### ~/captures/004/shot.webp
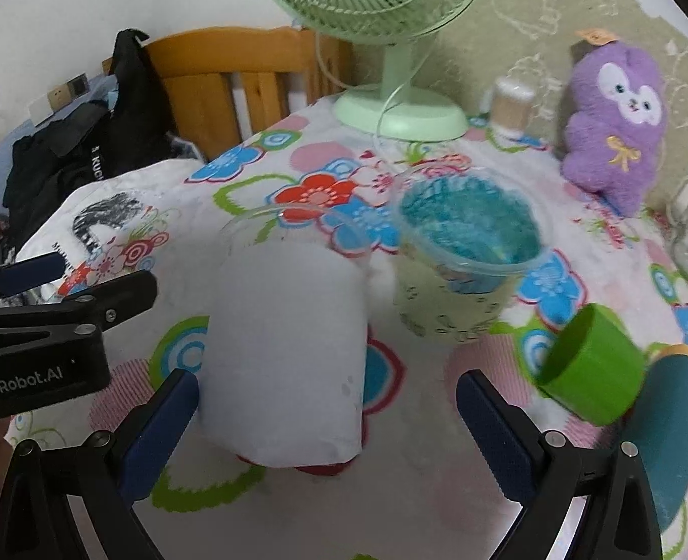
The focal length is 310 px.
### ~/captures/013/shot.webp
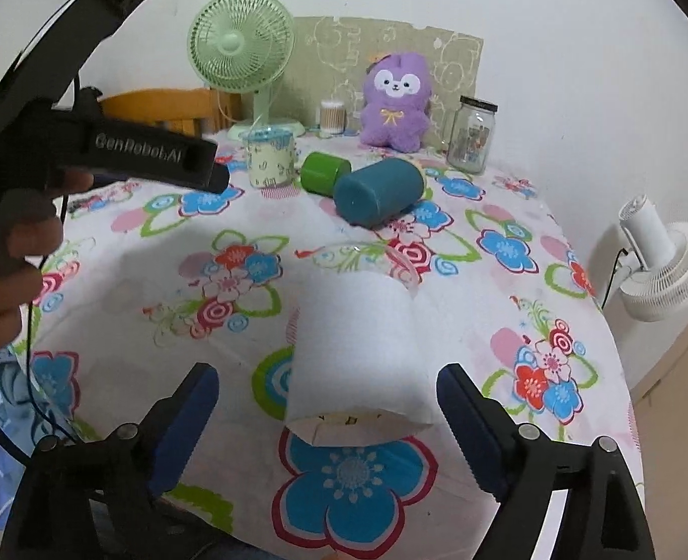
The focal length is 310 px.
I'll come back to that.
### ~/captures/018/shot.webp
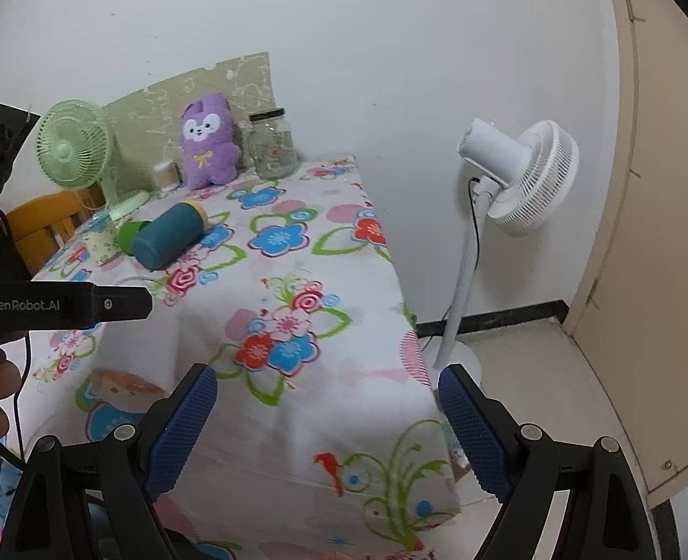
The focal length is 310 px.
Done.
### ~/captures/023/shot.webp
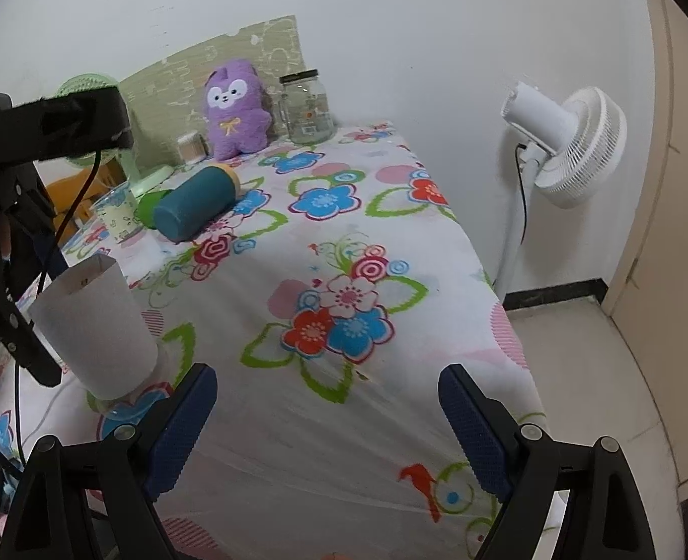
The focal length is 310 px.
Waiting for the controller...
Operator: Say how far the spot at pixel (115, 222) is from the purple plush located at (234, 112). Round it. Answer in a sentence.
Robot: Taking depth into account, the spot at pixel (115, 222) and the purple plush located at (234, 112) are 33cm apart.
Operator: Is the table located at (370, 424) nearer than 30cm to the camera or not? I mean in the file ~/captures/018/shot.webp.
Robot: yes
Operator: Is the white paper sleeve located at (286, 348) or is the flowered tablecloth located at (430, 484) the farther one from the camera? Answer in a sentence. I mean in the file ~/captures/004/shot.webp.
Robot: When the white paper sleeve located at (286, 348) and the flowered tablecloth located at (430, 484) are compared by camera distance, the farther is the flowered tablecloth.
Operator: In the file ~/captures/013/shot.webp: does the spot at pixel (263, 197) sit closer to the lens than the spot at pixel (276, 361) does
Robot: no
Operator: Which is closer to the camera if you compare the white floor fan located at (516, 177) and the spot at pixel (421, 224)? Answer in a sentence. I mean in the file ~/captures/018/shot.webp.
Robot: Depth-wise, of the white floor fan located at (516, 177) and the spot at pixel (421, 224), the nearer is the white floor fan located at (516, 177).
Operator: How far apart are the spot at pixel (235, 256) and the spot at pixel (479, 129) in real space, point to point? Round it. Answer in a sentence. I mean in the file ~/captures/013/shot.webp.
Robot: The direct distance between the spot at pixel (235, 256) and the spot at pixel (479, 129) works out to 47cm.
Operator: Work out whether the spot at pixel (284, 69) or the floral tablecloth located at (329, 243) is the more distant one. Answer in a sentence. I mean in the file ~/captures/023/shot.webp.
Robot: Between the spot at pixel (284, 69) and the floral tablecloth located at (329, 243), the greater distance from the camera belongs to the spot at pixel (284, 69).
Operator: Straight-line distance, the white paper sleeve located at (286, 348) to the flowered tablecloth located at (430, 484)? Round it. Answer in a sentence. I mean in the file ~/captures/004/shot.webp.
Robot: Measured point to point, the white paper sleeve located at (286, 348) and the flowered tablecloth located at (430, 484) are 9cm apart.
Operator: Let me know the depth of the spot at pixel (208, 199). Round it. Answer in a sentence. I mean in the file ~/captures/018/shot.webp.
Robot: The distance from the camera to the spot at pixel (208, 199) is 55cm.
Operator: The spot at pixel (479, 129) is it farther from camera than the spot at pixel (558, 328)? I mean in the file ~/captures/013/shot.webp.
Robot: yes
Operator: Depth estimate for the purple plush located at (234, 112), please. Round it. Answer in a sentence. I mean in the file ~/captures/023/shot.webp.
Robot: The image puts the purple plush located at (234, 112) at a depth of 53cm.
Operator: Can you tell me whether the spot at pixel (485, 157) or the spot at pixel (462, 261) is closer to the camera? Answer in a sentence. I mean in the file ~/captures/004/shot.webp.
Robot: Looking at the spot at pixel (485, 157) and the spot at pixel (462, 261), what sits nearer the lens is the spot at pixel (462, 261).
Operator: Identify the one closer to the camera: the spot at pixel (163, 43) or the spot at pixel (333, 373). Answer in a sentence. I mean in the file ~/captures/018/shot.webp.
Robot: Measured from the camera, the closer of the spot at pixel (163, 43) and the spot at pixel (333, 373) is the spot at pixel (333, 373).
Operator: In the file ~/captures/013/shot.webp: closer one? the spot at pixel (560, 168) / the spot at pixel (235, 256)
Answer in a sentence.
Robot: Looking at the spot at pixel (560, 168) and the spot at pixel (235, 256), the camera sits closer to the spot at pixel (235, 256).
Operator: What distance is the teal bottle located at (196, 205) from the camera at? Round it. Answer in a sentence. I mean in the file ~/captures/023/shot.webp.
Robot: The range from the camera to the teal bottle located at (196, 205) is 32cm.
